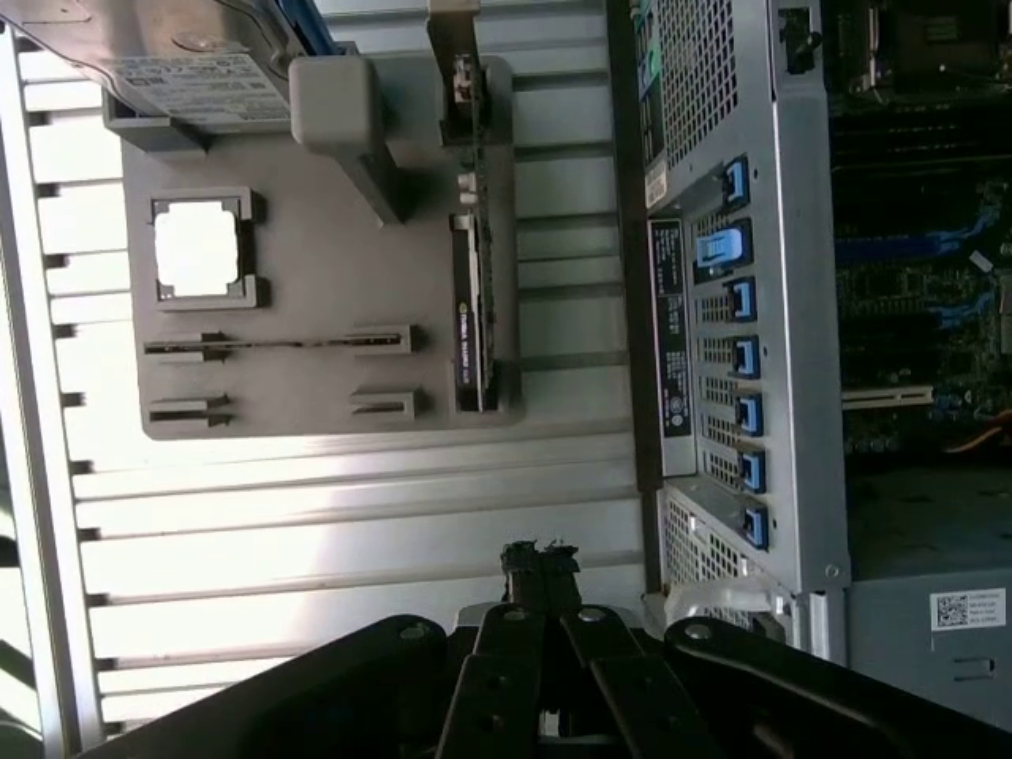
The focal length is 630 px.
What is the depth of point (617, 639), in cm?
10.0
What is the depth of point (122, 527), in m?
0.366
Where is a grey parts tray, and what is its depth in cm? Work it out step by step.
Location: (342, 299)
Opposite edges: (129, 253), (513, 240)
Apparent size = sqrt((513 - 129)^2 + (253 - 240)^2) = 384 px
True size: about 21.6 cm
Depth = focal length * true size / apparent size = 630 * 21.6 / 384 = 35.4 cm
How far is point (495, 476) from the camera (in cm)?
36.6
